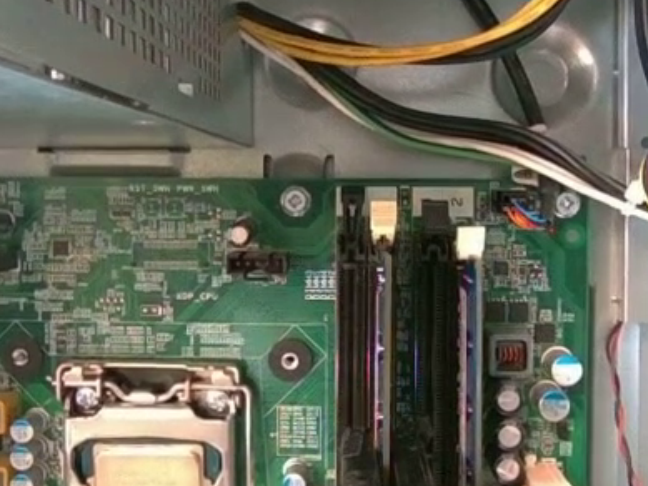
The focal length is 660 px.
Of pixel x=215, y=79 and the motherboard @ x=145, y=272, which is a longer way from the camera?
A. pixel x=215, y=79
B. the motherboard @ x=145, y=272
B. the motherboard @ x=145, y=272

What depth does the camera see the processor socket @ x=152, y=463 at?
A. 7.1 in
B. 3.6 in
A. 7.1 in

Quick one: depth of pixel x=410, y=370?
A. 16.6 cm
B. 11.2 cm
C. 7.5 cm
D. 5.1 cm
A. 16.6 cm

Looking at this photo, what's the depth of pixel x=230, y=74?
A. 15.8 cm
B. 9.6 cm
A. 15.8 cm

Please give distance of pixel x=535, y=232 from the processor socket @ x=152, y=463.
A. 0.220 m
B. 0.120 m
B. 0.120 m

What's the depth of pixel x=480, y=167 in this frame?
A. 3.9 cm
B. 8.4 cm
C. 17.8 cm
C. 17.8 cm

